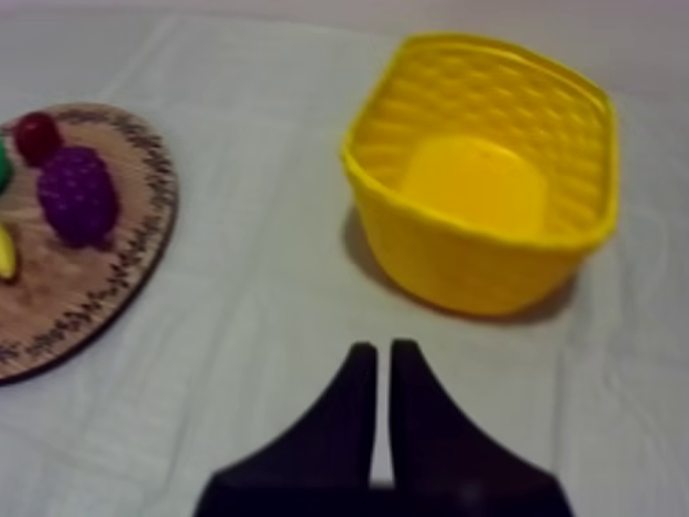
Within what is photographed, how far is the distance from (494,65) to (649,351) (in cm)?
26.8

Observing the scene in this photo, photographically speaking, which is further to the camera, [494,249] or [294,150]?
[294,150]

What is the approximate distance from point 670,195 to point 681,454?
27.2 cm

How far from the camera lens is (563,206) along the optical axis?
0.406m

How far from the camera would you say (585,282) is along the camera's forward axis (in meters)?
0.394

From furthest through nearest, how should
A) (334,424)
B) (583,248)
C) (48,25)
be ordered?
(48,25)
(583,248)
(334,424)

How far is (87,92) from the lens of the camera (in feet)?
1.692

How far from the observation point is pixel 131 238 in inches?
15.40

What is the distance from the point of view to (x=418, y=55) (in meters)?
0.411

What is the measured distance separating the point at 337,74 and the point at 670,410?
0.446 meters

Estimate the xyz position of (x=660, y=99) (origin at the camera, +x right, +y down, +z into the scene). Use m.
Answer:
(0.387, -0.200, 0.557)

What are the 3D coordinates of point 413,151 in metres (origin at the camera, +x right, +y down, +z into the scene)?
(0.058, -0.091, 0.447)

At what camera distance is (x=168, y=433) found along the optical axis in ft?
1.029

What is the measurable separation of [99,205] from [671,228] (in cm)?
49.7

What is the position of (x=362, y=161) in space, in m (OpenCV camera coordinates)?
(0.012, -0.065, 0.358)

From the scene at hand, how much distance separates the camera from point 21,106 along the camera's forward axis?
0.505 meters

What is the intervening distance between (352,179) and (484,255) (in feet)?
0.289

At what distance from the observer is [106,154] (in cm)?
44.7

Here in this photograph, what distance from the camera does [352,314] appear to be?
37.2 centimetres

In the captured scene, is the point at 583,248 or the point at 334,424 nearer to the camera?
the point at 334,424

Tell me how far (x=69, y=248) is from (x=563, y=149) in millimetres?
417

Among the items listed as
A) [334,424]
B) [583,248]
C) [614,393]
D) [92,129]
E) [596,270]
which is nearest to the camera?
[334,424]

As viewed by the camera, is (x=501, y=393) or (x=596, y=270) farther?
(x=596, y=270)
